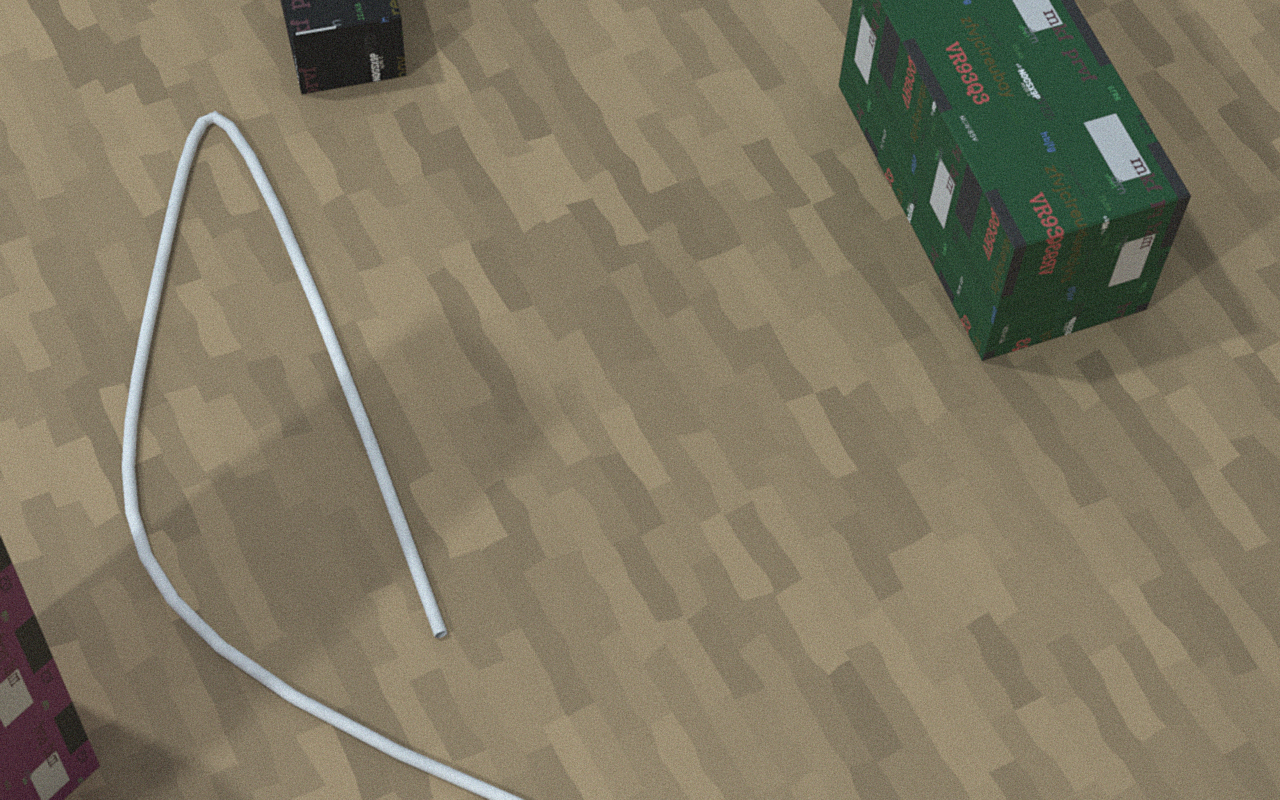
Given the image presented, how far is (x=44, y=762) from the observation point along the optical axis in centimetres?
75.6

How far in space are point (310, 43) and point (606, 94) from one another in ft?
0.388

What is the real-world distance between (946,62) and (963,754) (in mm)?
249

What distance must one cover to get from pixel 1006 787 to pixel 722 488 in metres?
0.147

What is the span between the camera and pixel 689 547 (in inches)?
33.09

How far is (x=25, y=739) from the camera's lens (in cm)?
73.5

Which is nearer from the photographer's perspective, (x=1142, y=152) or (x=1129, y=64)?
(x=1142, y=152)

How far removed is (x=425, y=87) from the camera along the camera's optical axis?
0.942 metres

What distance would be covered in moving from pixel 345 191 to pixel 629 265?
11.4 cm

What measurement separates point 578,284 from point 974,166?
158 mm

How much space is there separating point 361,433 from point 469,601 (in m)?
0.077

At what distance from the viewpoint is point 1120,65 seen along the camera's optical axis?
95.9cm

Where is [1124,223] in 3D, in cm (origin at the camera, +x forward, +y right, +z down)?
(83.3, 17.0, -6.2)

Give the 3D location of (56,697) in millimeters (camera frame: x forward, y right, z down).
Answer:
(735, -181, 92)

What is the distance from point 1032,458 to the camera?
0.863m

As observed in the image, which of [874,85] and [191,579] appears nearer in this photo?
[191,579]

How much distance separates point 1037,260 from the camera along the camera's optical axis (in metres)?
0.833

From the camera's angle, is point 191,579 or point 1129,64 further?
point 1129,64

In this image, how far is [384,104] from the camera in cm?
93.7

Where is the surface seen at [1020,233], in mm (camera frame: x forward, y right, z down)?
(823, 132, -58)

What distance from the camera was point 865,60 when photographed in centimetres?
90.9
